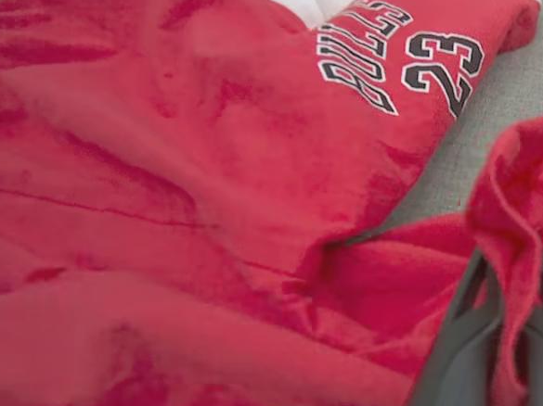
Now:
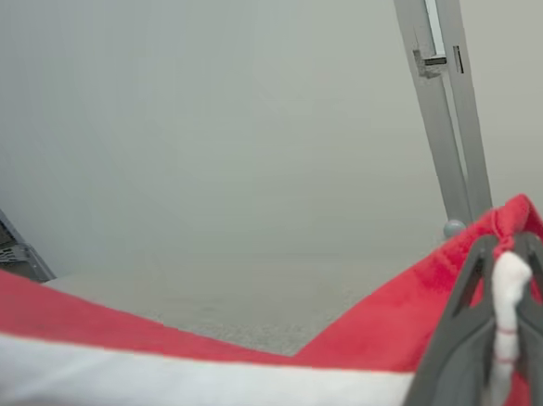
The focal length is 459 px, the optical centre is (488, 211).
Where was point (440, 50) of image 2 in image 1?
out of view
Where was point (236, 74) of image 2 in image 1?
out of view
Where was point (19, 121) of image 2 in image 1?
out of view
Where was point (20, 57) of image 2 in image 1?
out of view
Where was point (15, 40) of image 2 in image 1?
out of view
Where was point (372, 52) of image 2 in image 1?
out of view
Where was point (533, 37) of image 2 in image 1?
out of view
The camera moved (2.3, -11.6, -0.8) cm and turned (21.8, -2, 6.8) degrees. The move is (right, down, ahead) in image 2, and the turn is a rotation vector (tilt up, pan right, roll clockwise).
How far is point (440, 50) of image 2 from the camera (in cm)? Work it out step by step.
Same point in image 1: out of view, so can't triangulate
Depth ~ 59.3 cm
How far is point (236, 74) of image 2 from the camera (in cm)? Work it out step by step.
Same point in image 1: out of view, so can't triangulate
Depth ~ 65.8 cm
